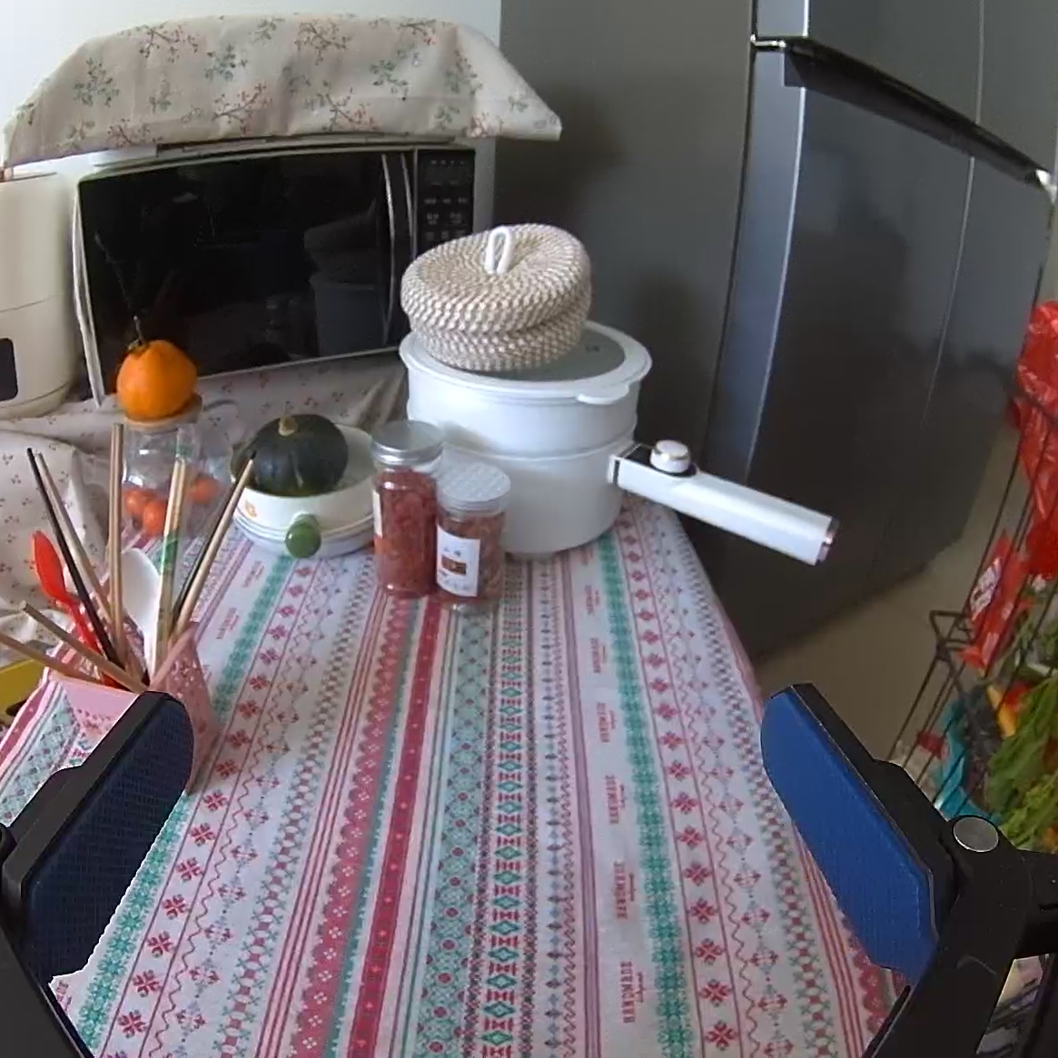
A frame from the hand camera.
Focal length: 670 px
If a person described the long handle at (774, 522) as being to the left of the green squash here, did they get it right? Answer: no
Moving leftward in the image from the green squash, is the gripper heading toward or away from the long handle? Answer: away from
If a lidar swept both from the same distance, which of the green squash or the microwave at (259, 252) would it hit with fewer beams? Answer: the green squash
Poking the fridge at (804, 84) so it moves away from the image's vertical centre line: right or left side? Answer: left
